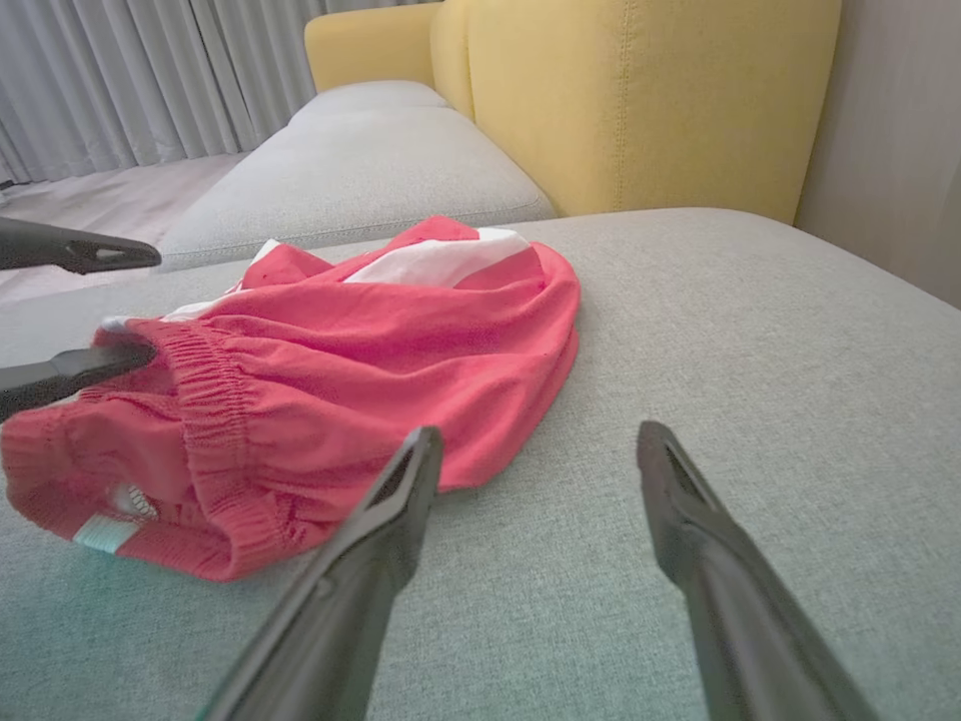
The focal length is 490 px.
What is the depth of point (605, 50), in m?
0.574
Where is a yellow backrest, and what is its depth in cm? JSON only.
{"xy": [642, 100], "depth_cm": 57.8}
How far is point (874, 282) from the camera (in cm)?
35.6
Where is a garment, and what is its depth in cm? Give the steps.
Pixel: (361, 339)
Edge pixels: (12, 505), (579, 286)
Apparent size = sqrt((579 - 12)**2 + (505 - 286)**2) = 608 px
Physical size ~ 26.3 cm
Depth = focal length * physical size / apparent size = 490 * 26.3 / 608 = 21.2 cm
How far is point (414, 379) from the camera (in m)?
0.201
